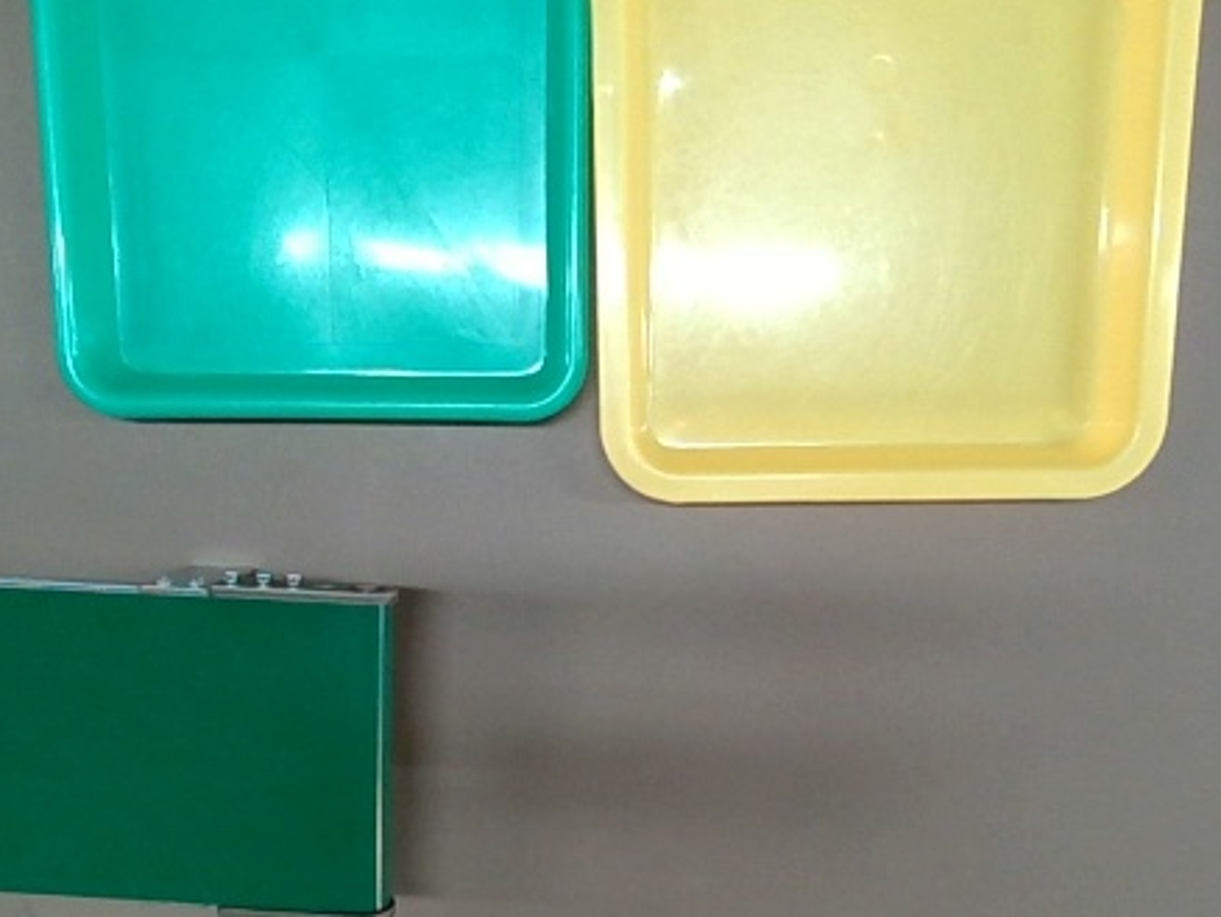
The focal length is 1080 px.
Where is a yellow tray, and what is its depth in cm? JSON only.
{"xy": [887, 216], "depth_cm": 51.0}
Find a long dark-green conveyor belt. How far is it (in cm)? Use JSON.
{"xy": [40, 728], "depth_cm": 49.7}
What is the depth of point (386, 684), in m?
0.497
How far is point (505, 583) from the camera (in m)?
0.549
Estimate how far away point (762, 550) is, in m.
0.541
